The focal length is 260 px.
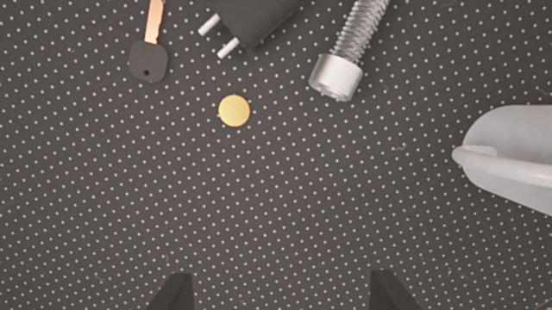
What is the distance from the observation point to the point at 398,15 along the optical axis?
0.179 metres

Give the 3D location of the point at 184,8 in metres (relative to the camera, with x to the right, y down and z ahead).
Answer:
(-0.064, -0.103, 0.178)

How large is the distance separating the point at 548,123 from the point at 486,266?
13.5 centimetres

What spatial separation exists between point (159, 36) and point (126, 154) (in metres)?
0.092

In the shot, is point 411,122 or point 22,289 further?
point 22,289

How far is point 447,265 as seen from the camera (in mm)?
215

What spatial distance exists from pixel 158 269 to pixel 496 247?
0.928ft

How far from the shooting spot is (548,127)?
141mm

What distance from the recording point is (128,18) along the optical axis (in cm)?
18.0

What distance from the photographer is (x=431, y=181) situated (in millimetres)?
201

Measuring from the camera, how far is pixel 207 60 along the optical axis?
0.606ft

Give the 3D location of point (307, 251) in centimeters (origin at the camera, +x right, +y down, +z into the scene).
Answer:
(2.6, 8.0, 21.3)

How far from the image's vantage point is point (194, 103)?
19.0 cm

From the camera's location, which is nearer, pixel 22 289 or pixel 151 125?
pixel 151 125

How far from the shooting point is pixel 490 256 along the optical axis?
213 millimetres

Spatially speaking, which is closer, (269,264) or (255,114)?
(255,114)

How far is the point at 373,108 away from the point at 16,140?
0.893 ft
